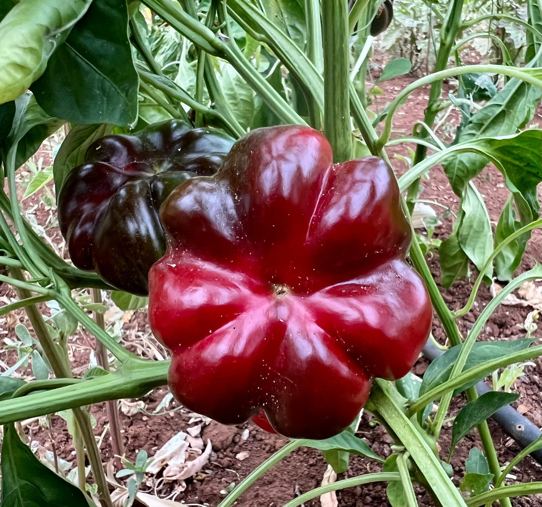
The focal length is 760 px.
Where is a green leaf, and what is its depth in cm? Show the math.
Location: (473, 360)
Endpoints: (421, 382), (533, 339)
Span in the image = sqrt((533 - 421)**2 + (382 - 339)**2) = 120 px
True span ~ 4.7 cm
Depth = focal length * true span / span in the image = 760 * 4.7 / 120 = 29.8 cm
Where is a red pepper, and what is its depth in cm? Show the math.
Location: (288, 286)
Endpoints: (279, 431), (296, 126)
Span in the image = sqrt((296 - 279)**2 + (431 - 126)**2) = 305 px
True span ~ 10.0 cm
Depth = focal length * true span / span in the image = 760 * 10.0 / 305 = 24.9 cm
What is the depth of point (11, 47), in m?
0.233
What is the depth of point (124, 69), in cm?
28.0
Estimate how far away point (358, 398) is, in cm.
24.6
